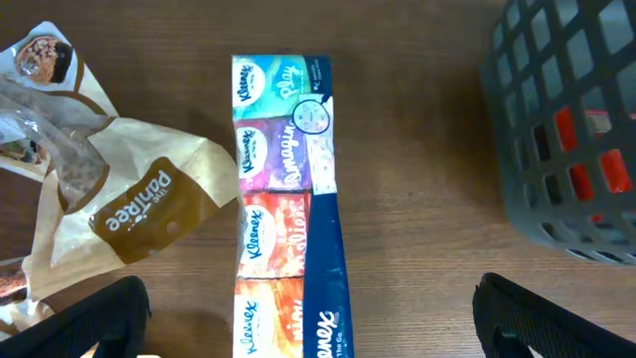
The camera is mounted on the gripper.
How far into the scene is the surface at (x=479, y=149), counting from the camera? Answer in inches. 11.6 inches
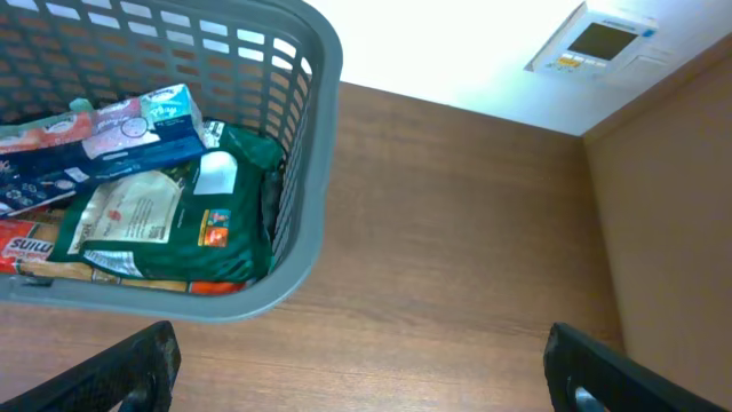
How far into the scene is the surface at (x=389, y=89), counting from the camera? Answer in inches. 27.8 inches
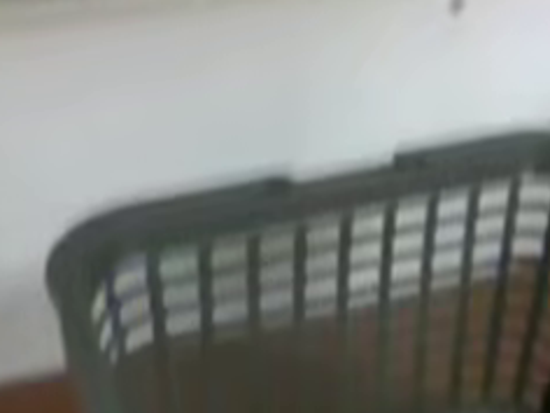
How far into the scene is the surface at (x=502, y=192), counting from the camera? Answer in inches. 23.8 inches
